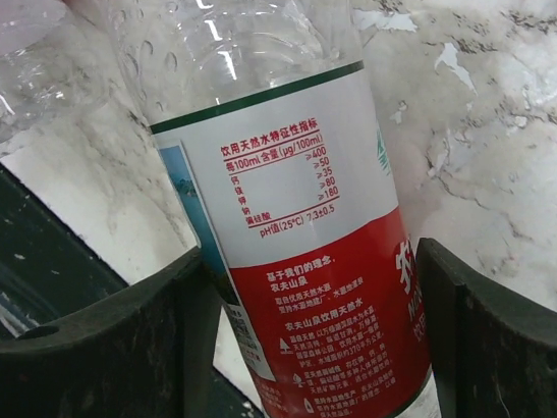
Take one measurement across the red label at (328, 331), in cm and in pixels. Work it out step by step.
True size ≈ 4.5 cm
Edges: (262, 346), (422, 310)
Apparent size = √((422 − 262)² + (346 − 310)²) = 164 px
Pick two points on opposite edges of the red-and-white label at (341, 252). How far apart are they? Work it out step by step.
True size ≈ 4.7 cm
Edges: (234, 286), (405, 233)
Apparent size = √((405 − 234)² + (286 − 233)²) = 179 px
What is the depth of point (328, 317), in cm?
10.7
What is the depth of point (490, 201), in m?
0.170
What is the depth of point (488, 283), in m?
0.102
